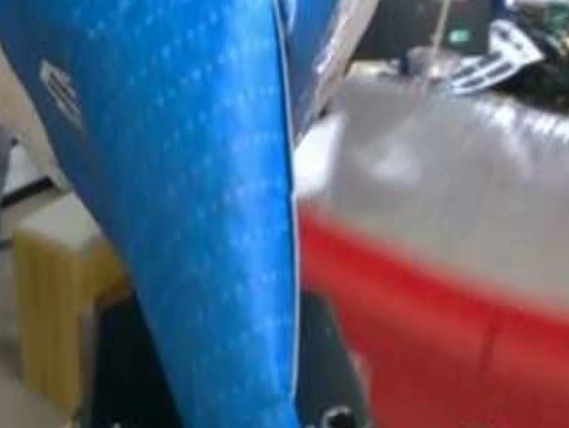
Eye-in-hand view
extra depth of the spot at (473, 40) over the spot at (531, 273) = 36.2 inches
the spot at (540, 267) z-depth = 17.5 inches
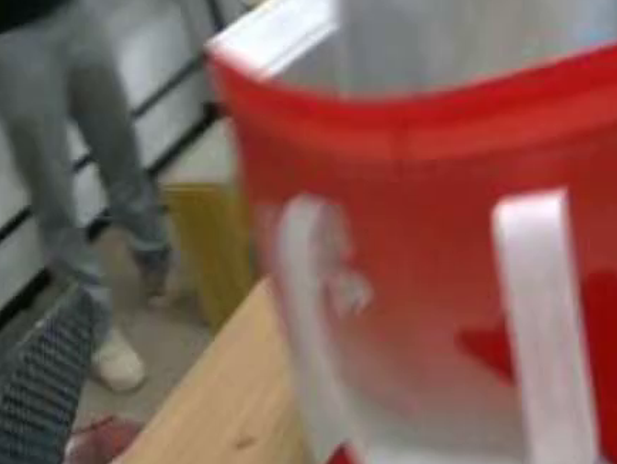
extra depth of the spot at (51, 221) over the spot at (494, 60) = 53.1 inches
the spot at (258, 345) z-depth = 26.8 inches
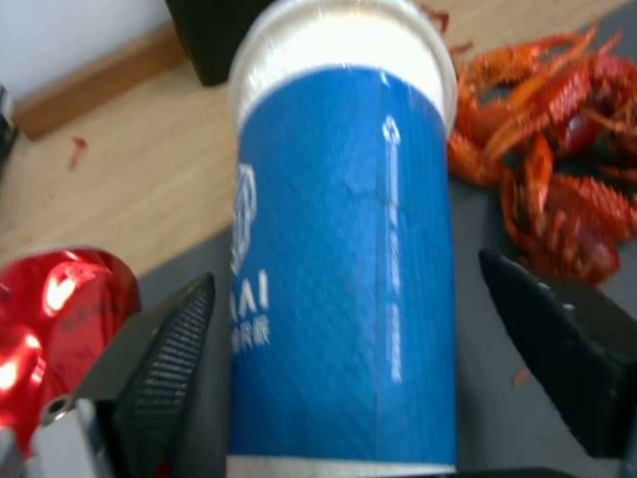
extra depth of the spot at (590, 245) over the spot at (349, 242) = 1.5 inches
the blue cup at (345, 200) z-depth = 3.7 inches
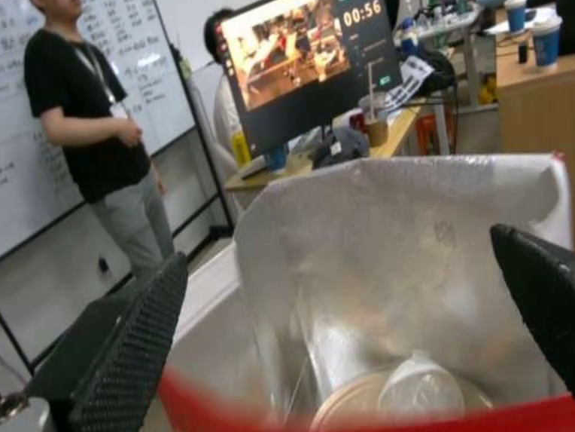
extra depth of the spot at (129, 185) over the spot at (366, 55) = 18.7 inches
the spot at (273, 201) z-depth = 15.4 inches
